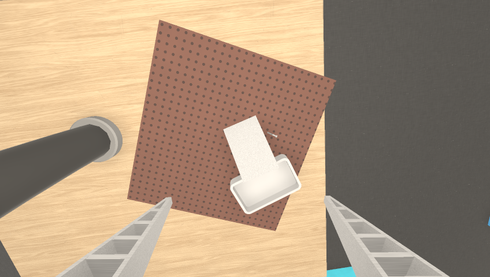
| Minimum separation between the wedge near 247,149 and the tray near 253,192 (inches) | 0.2 inches |
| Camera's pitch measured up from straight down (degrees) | 16 deg |
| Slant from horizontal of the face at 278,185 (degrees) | 0 deg |
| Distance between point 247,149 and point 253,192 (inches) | 4.6 inches |
